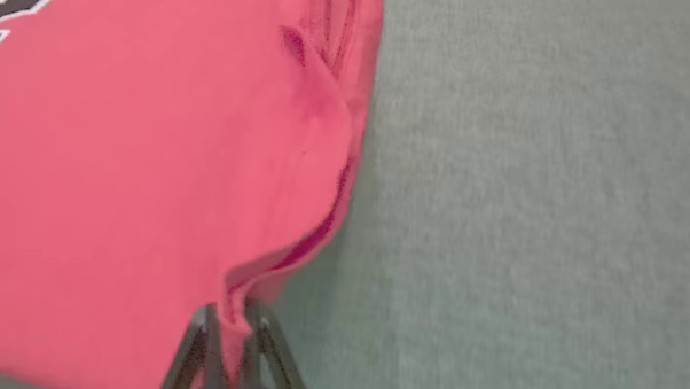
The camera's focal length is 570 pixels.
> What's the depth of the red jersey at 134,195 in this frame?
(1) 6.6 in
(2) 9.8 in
(1)
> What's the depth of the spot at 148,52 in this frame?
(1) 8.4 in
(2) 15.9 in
(1)
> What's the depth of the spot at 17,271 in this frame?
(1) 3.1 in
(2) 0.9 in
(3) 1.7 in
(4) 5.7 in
(4)
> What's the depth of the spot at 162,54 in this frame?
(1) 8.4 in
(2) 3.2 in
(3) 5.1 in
(1)
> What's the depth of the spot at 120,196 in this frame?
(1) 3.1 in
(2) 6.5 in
(2)
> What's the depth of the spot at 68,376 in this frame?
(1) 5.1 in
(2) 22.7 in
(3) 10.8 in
(1)
